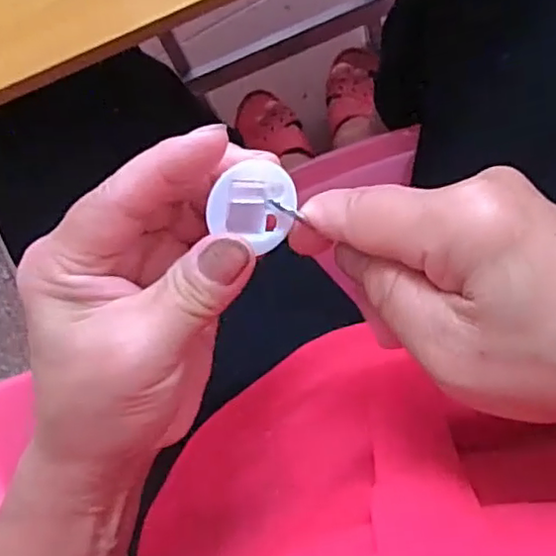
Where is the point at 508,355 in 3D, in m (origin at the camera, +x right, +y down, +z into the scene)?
(0.062, 0.021, 0.169)

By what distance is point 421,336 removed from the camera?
18.4 cm

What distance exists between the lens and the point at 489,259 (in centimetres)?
16.7

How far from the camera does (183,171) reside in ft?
0.65

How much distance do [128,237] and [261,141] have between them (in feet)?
1.82

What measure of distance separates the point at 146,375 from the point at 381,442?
0.328 ft

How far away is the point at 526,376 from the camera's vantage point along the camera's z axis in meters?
0.17

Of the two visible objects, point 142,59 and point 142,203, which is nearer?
point 142,203

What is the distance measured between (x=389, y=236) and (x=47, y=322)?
0.375ft

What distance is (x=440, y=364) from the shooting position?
0.591 feet

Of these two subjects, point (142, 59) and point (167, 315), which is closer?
point (167, 315)

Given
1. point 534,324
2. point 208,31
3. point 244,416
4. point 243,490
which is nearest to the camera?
point 534,324

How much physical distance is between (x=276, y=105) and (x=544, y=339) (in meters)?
0.64

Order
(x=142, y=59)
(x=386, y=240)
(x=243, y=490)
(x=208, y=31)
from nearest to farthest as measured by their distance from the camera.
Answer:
(x=386, y=240) < (x=243, y=490) < (x=142, y=59) < (x=208, y=31)

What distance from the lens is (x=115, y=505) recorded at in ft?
0.78

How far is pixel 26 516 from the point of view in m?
0.23

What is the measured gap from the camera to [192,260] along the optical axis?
8.17 inches

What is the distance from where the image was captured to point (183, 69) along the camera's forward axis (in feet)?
2.37

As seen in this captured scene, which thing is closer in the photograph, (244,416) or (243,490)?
(243,490)

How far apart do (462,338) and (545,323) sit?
0.073ft

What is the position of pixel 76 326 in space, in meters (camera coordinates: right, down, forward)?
(-0.066, 0.016, 0.204)

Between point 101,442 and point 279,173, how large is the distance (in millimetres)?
109

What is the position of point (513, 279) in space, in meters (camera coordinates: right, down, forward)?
(0.062, 0.000, 0.165)
